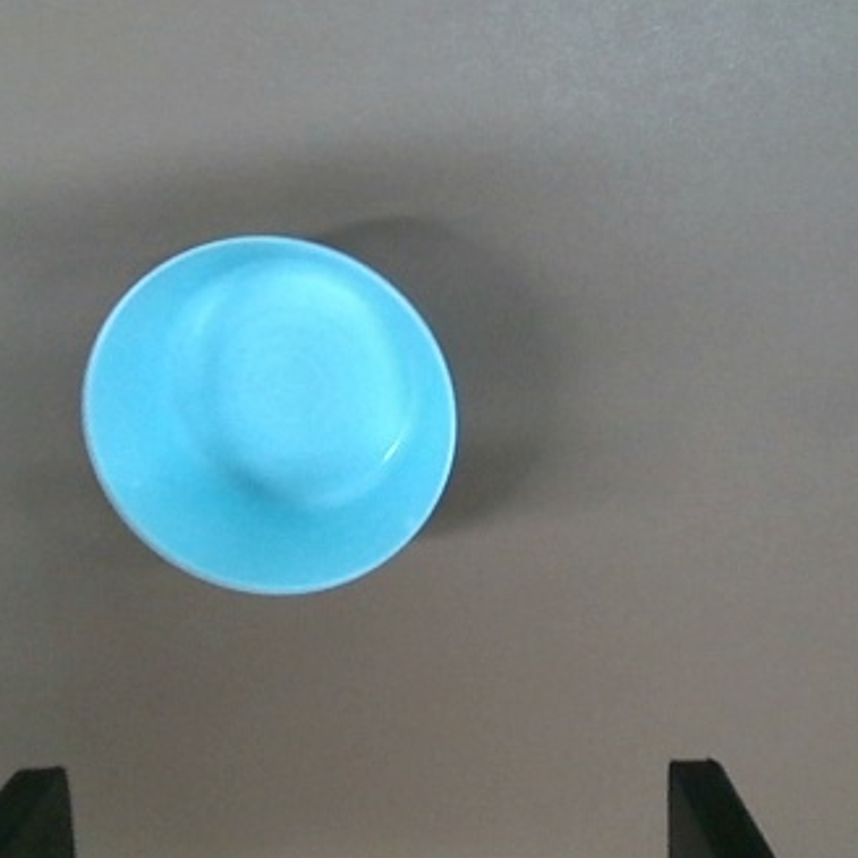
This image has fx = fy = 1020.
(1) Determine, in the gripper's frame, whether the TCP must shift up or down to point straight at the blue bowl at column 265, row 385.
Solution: up
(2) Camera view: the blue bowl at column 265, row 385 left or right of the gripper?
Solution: left
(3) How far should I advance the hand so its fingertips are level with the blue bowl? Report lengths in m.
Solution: 0.214
